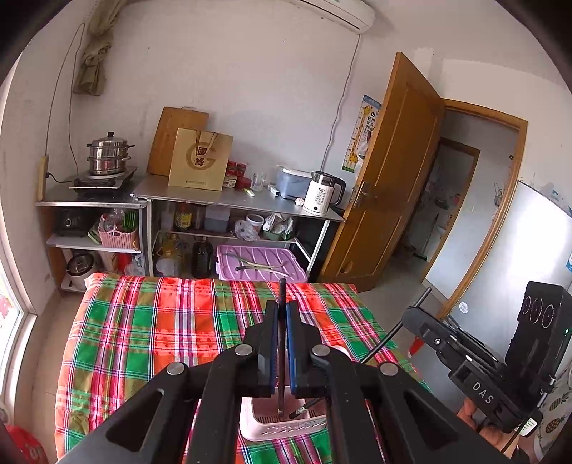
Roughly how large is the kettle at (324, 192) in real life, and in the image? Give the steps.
Actual size ≈ 24.0 cm
Edges: (319, 214), (330, 174)
Size in the image = √((330 − 319)² + (214 − 174)²) = 41 px
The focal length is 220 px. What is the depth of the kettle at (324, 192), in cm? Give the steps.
Depth = focal length × actual size / size in the image = 220 × 24.0 / 41 = 128.8 cm
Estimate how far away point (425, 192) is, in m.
2.92
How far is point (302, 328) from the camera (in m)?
0.09
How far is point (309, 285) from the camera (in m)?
0.68
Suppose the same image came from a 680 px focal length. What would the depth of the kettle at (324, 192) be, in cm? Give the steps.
Depth = focal length × actual size / size in the image = 680 × 24.0 / 41 = 398.0 cm
